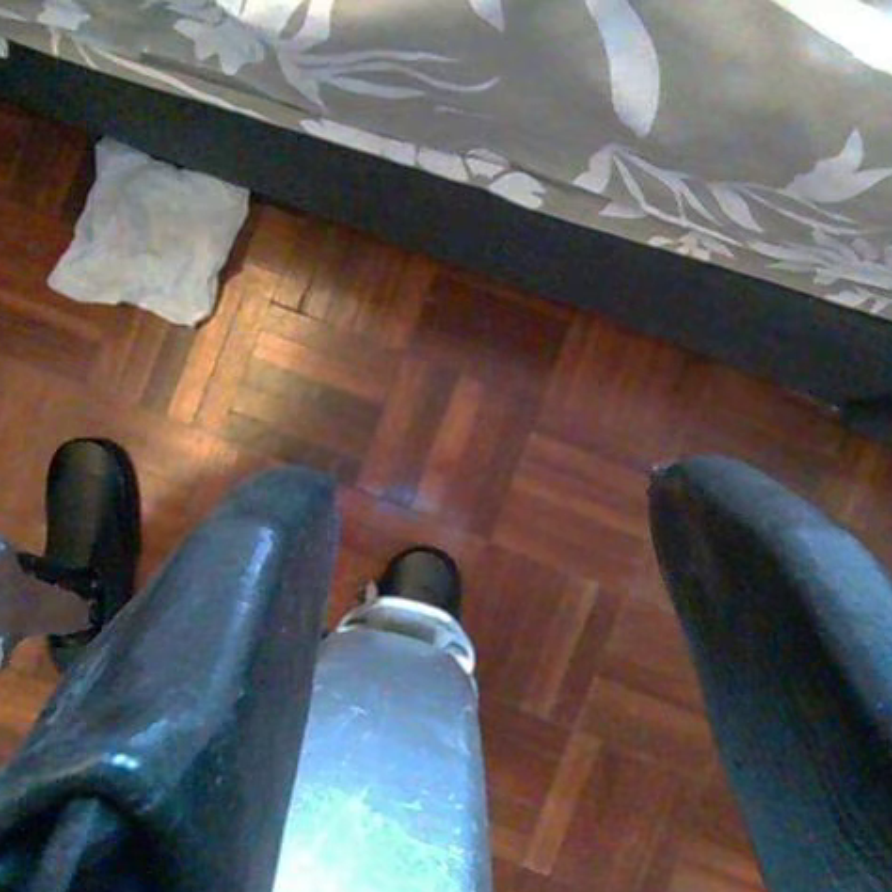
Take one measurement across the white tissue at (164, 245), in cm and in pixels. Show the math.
Real size ~ 12.9 cm
Opposite edges: (82, 215), (221, 266)
Size in the image = sqrt((221 - 82)**2 + (266 - 215)**2) = 148 px
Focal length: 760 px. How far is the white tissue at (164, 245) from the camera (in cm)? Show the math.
Depth = focal length * real size / size in the image = 760 * 12.9 / 148 = 66.2 cm
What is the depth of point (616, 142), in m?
0.32
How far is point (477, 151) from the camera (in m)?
0.38
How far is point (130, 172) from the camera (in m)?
0.66
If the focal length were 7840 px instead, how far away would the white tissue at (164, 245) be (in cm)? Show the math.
Depth = focal length * real size / size in the image = 7840 * 12.9 / 148 = 683.4 cm
